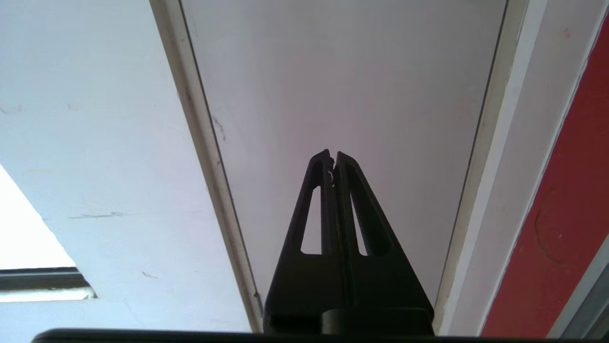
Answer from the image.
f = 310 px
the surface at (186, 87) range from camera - 53.9 cm.
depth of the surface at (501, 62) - 51.3 cm.
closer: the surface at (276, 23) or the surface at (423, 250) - The surface at (276, 23).
